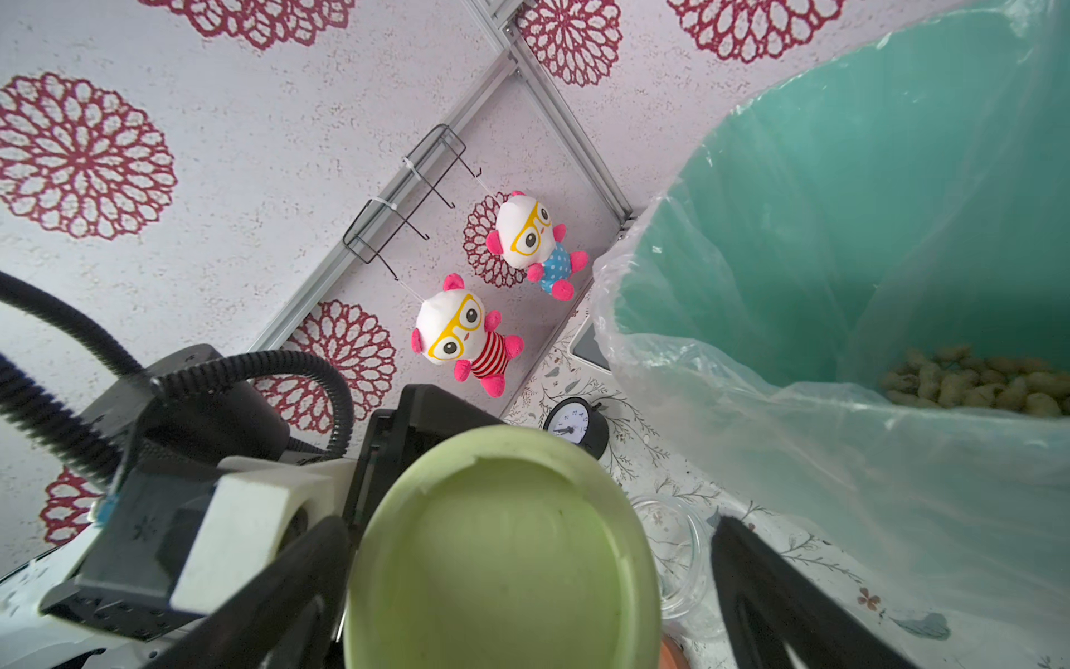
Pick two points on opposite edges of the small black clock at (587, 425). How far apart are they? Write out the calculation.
Actual size: about 8.7 cm
Opposite edges: (554, 407), (608, 437)
Apparent size = sqrt((608 - 554)^2 + (437 - 407)^2) = 62 px
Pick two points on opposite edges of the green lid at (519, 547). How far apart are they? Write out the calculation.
Actual size: about 6.7 cm
Opposite edges: (360, 547), (647, 547)
Apparent size = 647 - 360 = 287 px
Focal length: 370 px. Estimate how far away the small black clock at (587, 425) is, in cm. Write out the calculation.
Depth = focal length * actual size / apparent size = 370 * 8.7 / 62 = 51.9 cm
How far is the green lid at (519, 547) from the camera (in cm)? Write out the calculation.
Depth = focal length * actual size / apparent size = 370 * 6.7 / 287 = 8.6 cm
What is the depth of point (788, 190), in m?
0.275
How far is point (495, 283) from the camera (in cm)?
73.0
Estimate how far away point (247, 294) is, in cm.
54.4
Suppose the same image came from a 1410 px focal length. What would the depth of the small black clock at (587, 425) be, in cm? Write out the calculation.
Depth = focal length * actual size / apparent size = 1410 * 8.7 / 62 = 197.9 cm
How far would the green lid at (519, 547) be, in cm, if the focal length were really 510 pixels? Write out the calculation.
Depth = focal length * actual size / apparent size = 510 * 6.7 / 287 = 11.9 cm
